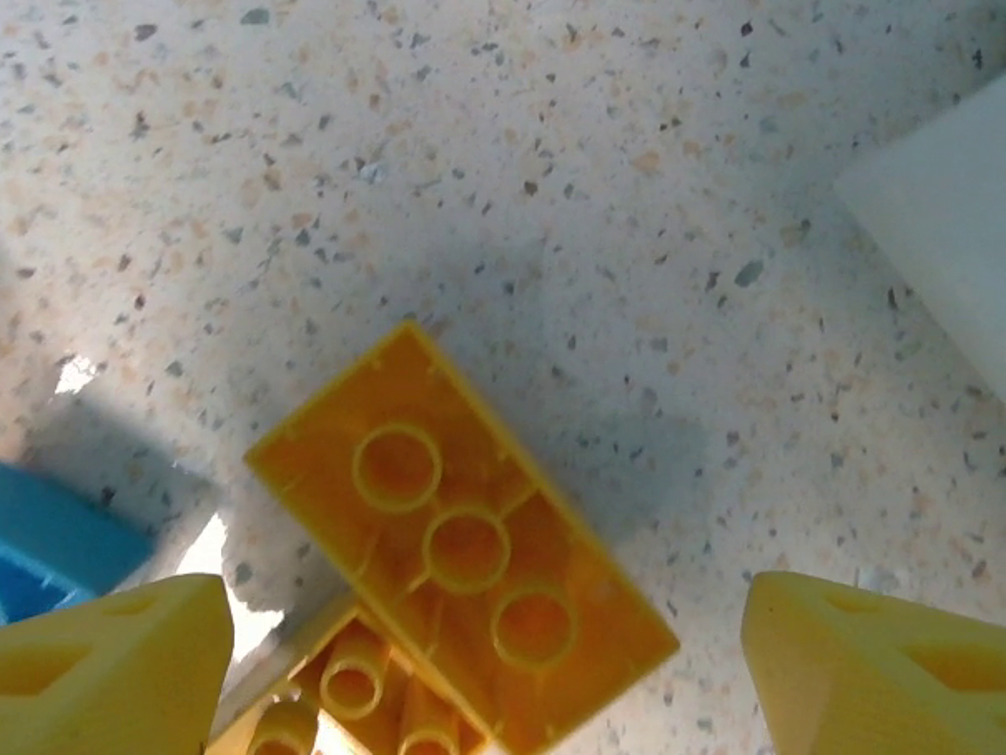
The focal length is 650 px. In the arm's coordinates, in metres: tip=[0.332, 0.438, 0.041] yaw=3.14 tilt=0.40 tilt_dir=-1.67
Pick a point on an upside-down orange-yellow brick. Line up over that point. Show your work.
Upside-down orange-yellow brick: pixel (466, 549)
Where the gripper would land: (484, 591)
Offset right in the image ≈ -0.003 m
Offset up in the image ≈ 0.005 m
Image right, in the arm's axes = (cos(yaw), sin(yaw)) = (cos(3.14), sin(3.14)) = (-1.000, 0.002)
Image up, in the arm's axes = (-sin(yaw), cos(yaw)) = (-0.002, -1.000)
Move = offset right × image right + offset up × image up = -0.003 × (-1.000, 0.002) + 0.005 × (-0.002, -1.000) = (0.003, -0.005) m
New position = tip + move = (0.332, 0.438) + (0.003, -0.005) = (0.335, 0.433) m
Distance to move = √(0.003² + (-0.005)²) = 0.006 m
Lined up to begin with (within 0.02 m)? 0.006 < 0.02, so yes
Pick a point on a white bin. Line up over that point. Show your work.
White bin: pixel (940, 225)
Where the gripper would land: (484, 591)
Offset right in the image ≈ 0.057 m
Offset up in the image ≈ 0.051 m
Image right, in the arm's axes = (cos(yaw), sin(yaw)) = (cos(3.14), sin(3.14)) = (-1.000, 0.002)
Image up, in the arm's axes = (-sin(yaw), cos(yaw)) = (-0.002, -1.000)
Move = offset right × image right + offset up × image up = 0.057 × (-1.000, 0.002) + 0.051 × (-0.002, -1.000) = (-0.057, -0.051) m
New position = tip + move = (0.332, 0.438) + (-0.057, -0.051) = (0.275, 0.387) m
Distance to move = √((-0.057)² + (-0.051)²) = 0.076 m
Lined up to begin with (within 0.02 m)? 0.076 ≥ 0.02, so no
